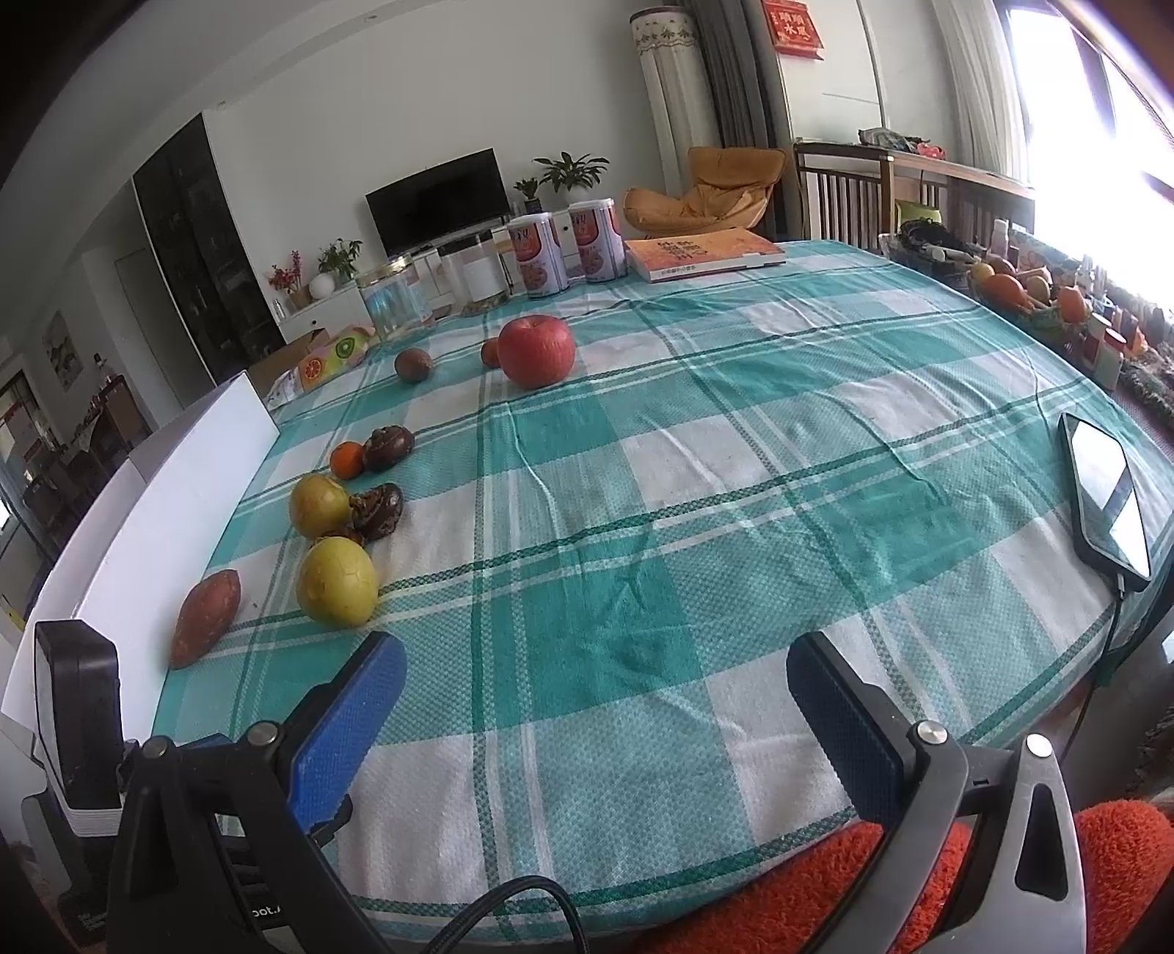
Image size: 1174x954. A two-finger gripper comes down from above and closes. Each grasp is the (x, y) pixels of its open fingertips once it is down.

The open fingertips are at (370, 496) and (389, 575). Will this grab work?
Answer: No

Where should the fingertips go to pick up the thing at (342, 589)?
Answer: [[307, 641], [390, 555]]

